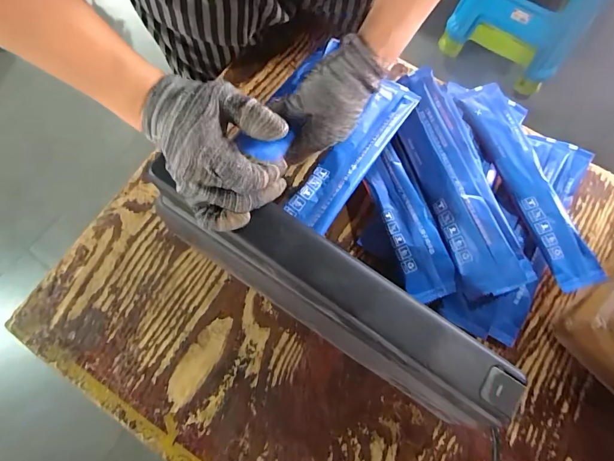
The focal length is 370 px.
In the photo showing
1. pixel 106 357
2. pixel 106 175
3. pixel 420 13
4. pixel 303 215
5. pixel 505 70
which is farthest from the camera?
pixel 505 70

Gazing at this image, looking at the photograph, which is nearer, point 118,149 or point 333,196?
point 333,196

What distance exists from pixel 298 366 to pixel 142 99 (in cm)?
31.9

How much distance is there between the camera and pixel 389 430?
40.8 centimetres

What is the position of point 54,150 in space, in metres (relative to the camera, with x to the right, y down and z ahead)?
(-0.761, -0.241, 1.102)

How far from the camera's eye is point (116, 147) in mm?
1142

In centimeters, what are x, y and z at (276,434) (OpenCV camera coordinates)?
(-3.4, 22.8, 40.7)

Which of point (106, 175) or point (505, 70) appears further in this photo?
point (505, 70)

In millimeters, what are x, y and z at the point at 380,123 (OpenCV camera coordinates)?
(89, -129, 441)

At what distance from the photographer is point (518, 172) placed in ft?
1.481

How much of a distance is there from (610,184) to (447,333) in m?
0.377

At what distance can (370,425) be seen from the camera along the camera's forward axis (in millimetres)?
409

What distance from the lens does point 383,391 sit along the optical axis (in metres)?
0.419

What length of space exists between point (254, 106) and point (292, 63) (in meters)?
0.308

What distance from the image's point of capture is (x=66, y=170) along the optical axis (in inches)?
42.43

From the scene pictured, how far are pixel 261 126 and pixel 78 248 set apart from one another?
1.100 ft

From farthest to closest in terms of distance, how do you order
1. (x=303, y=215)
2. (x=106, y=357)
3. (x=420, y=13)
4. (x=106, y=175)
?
1. (x=106, y=175)
2. (x=106, y=357)
3. (x=303, y=215)
4. (x=420, y=13)

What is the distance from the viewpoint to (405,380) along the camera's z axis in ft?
1.188

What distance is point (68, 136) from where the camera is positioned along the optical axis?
110.5cm

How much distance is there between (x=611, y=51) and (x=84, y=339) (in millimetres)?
2201

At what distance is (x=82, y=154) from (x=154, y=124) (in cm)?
97.8

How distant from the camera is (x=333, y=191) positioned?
397 millimetres

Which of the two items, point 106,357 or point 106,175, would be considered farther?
point 106,175
